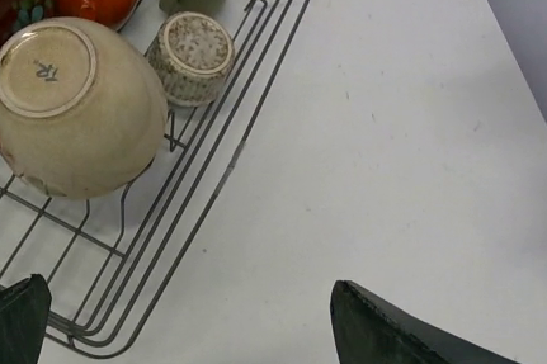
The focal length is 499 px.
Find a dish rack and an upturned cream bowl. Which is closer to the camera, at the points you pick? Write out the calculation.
Dish rack: pixel (163, 248), depth ≈ 41.4 cm
Upturned cream bowl: pixel (78, 105), depth ≈ 27.5 cm
Comparison: 27.5 < 41.4
Closer to the camera: upturned cream bowl
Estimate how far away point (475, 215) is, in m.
0.543
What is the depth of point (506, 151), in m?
0.588
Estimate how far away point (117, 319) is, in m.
0.387
